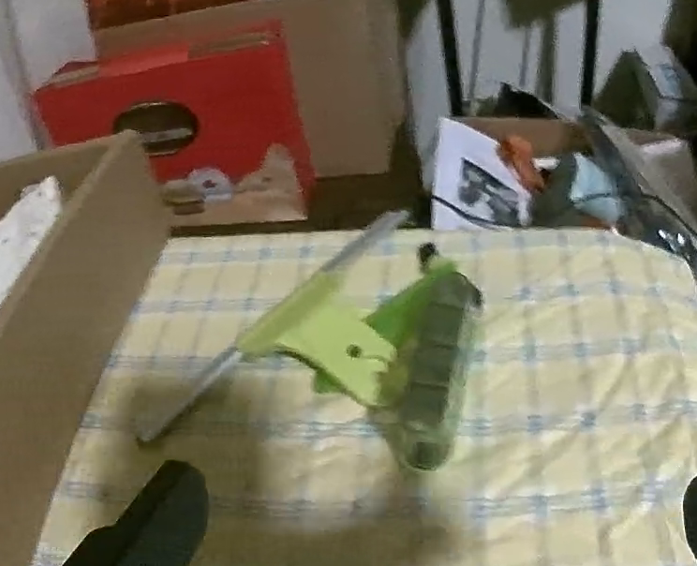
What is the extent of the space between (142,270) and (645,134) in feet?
2.120

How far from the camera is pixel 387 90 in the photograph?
2.511ft

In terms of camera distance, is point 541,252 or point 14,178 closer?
point 541,252

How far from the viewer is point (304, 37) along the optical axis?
2.126ft

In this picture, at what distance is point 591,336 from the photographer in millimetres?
315

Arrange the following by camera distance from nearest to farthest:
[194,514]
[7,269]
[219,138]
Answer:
[194,514], [7,269], [219,138]

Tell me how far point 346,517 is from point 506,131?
0.606 meters

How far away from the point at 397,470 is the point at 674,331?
0.186m

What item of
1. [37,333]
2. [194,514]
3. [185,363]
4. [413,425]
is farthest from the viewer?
[185,363]

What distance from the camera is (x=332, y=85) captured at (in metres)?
0.691

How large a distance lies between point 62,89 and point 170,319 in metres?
0.428

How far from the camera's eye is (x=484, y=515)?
251mm

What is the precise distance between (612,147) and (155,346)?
570 millimetres

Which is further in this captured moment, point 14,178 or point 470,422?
point 14,178

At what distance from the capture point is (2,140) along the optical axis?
0.532 metres

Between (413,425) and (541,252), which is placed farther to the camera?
(541,252)

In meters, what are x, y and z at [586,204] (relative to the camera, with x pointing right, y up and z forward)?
(0.274, 0.093, 0.623)

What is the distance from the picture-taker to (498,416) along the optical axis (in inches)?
11.41

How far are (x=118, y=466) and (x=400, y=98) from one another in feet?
2.387

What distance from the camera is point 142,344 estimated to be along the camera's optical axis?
372 millimetres

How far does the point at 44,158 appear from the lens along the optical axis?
0.409 metres

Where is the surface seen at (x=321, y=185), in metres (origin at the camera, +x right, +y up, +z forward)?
(-0.038, 0.133, 0.784)

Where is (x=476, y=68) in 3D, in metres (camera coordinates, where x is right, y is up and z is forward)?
(0.236, 0.416, 1.040)
